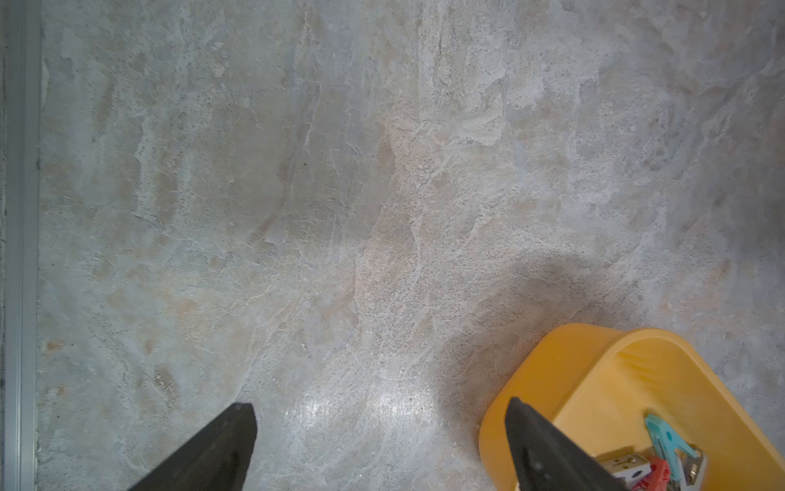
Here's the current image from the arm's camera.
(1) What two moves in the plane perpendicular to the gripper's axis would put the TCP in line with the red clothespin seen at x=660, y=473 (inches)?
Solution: Move the gripper 9.2 in to the right and 6.7 in down.
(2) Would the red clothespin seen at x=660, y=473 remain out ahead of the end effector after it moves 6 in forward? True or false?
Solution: false
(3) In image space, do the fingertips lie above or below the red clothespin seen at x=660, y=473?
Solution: The fingertips appear above the red clothespin seen at x=660, y=473 in the frame.
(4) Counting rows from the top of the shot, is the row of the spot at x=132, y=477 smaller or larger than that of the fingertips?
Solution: The row number is larger for the spot at x=132, y=477.
